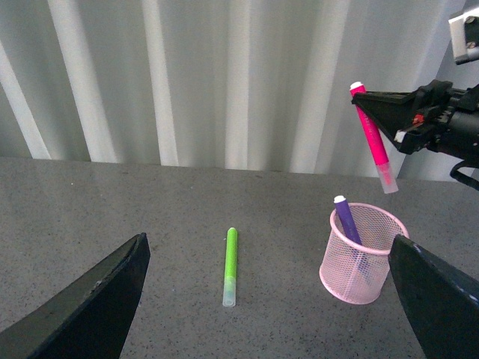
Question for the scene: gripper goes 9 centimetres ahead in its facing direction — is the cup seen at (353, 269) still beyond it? yes
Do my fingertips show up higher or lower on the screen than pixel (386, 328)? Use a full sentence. The fingertips are higher in the image.
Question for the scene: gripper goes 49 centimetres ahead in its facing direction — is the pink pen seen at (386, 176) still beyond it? no
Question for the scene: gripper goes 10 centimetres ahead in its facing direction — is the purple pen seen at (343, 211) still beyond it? yes
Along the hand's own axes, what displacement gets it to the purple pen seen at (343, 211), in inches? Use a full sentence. Go 4.7 inches to the right, 5.6 inches down and 8.8 inches forward.
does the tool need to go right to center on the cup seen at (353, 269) yes
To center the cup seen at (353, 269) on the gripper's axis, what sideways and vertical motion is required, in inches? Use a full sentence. Move the gripper 4.9 inches to the right and 7.6 inches down.
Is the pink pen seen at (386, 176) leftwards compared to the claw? no
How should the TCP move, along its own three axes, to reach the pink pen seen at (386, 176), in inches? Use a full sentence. Go 5.9 inches to the right, 3.3 inches down and 8.0 inches forward.
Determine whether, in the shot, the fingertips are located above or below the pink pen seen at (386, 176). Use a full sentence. In the shot, the fingertips are below the pink pen seen at (386, 176).
